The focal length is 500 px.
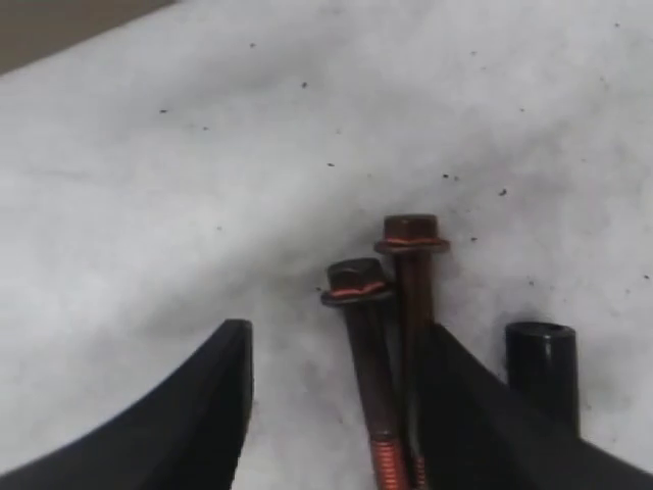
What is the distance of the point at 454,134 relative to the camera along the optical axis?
14.7cm

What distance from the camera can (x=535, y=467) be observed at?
0.064m

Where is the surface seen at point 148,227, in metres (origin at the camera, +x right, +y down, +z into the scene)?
(-0.049, 0.001, 0.140)

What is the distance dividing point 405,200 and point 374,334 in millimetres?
39

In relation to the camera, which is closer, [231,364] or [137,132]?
[231,364]

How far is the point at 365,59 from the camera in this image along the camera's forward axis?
0.478ft

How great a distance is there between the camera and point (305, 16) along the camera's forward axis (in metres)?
0.144

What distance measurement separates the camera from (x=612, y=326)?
0.151 metres

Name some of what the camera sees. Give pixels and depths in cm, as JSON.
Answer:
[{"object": "black sleeve", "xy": [541, 359], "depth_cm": 13.4}]

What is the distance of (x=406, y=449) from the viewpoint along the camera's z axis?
0.140 meters

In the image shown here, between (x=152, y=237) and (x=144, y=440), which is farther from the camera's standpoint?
(x=152, y=237)

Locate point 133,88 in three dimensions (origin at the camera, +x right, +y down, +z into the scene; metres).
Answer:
(-0.054, -0.037, 0.140)

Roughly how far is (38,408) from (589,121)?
0.575ft

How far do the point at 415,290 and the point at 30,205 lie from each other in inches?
4.19

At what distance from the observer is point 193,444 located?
0.075 m

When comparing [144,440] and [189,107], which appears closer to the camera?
[144,440]

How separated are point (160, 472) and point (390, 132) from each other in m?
0.109

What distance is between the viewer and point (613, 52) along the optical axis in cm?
15.2
